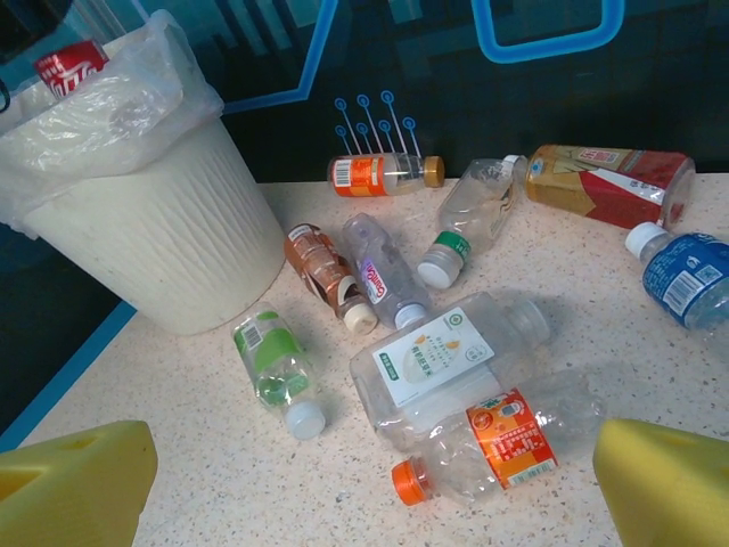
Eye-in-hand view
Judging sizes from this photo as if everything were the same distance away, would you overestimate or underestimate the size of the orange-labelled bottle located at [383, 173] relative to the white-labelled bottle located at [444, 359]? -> underestimate
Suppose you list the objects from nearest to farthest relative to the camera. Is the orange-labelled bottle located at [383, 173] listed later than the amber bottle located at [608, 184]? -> yes
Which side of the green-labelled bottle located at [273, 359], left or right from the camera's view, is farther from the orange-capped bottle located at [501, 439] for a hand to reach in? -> left
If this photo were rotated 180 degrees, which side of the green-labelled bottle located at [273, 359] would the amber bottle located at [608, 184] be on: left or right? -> left
